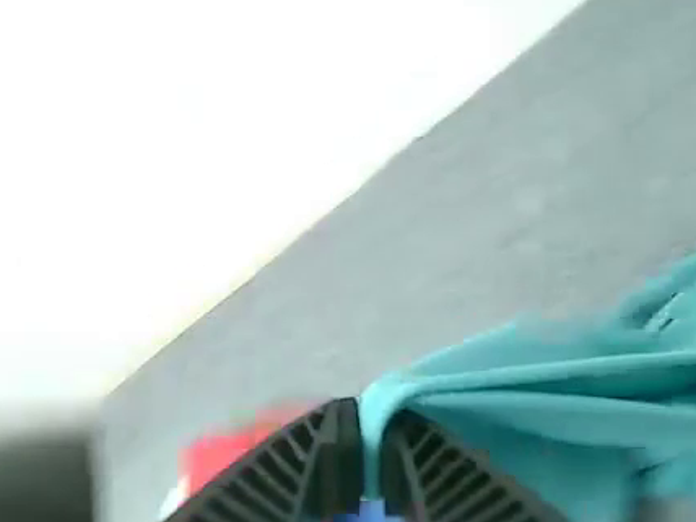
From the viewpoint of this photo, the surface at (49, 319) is 62 cm away.
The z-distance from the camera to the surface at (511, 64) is 51 cm.
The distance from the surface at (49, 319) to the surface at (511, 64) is 41 cm.
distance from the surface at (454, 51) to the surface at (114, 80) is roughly 22 cm
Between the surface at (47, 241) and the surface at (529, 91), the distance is 36 cm.
